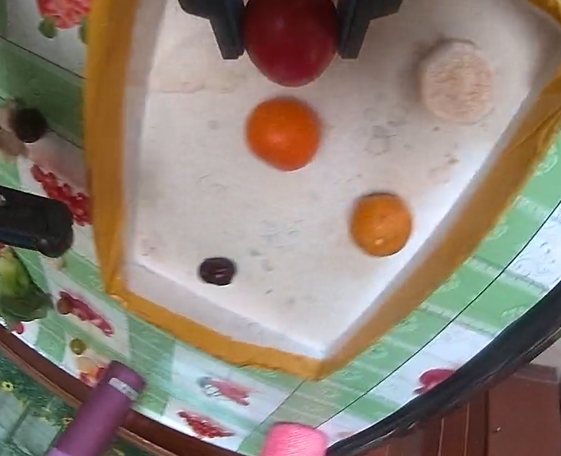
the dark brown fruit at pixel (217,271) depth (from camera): 267 mm.
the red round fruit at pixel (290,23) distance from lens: 91 mm.
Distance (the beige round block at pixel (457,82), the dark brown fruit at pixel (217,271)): 197 mm.
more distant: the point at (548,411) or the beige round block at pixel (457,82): The point at (548,411).
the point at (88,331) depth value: 493 mm.
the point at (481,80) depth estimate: 120 mm.
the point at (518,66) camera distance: 136 mm.
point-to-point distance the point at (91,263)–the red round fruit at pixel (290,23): 341 mm.
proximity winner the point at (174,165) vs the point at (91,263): The point at (174,165).
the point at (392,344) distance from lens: 289 mm.
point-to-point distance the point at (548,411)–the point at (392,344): 1556 mm.
